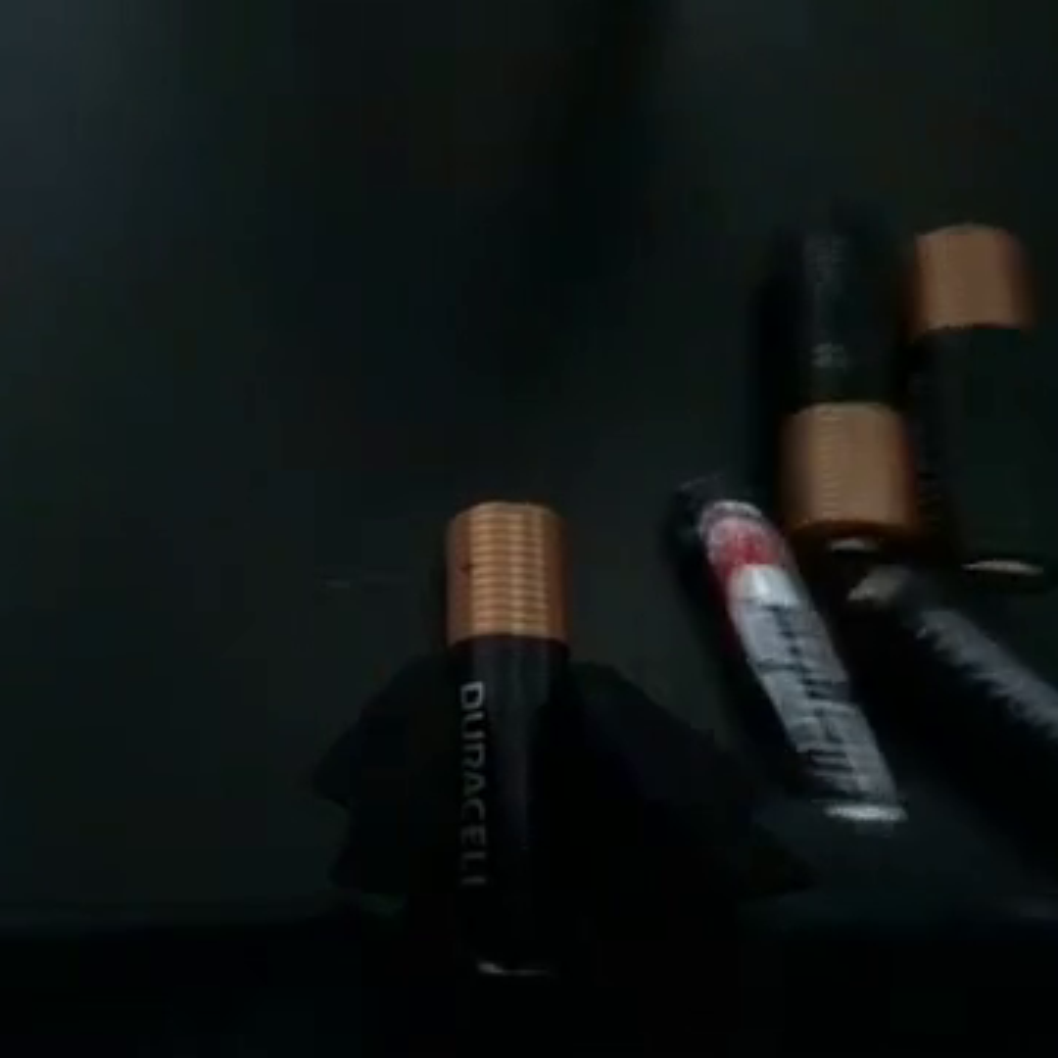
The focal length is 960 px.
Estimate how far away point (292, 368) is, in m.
0.13
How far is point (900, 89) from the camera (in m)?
0.15
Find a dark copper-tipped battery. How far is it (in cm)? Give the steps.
Pixel: (509, 659)
Opposite edges: (503, 503), (519, 973)
Apparent span = √((519 - 503)² + (973 - 503)²) = 470 px
Actual span ≈ 4.8 cm
Depth = focal length × actual span / apparent span = 960 × 4.8 / 470 = 9.8 cm
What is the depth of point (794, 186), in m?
0.15
